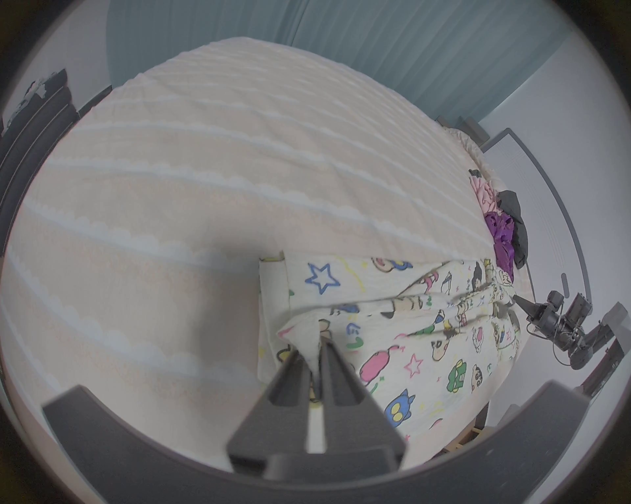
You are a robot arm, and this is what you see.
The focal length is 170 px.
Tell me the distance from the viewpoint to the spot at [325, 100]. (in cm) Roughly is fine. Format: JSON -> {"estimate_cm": 29}
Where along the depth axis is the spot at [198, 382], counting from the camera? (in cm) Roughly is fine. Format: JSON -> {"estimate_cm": 8}
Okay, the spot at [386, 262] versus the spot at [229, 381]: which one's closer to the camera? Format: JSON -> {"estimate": "spot at [229, 381]"}
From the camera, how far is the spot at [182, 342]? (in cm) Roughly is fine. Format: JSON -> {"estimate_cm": 9}
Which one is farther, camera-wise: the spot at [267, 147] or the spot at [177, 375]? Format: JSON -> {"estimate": "spot at [267, 147]"}
